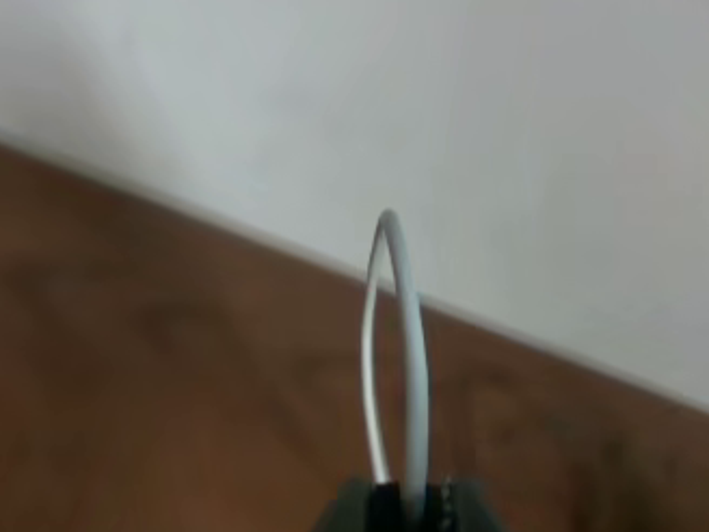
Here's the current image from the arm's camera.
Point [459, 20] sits 40.3 centimetres from the camera.
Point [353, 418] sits 54.2 centimetres from the camera.
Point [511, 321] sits 65.7 centimetres from the camera.
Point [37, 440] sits 42.8 centimetres from the camera.
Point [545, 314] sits 64.3 centimetres from the camera.
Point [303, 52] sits 43.2 centimetres from the camera.
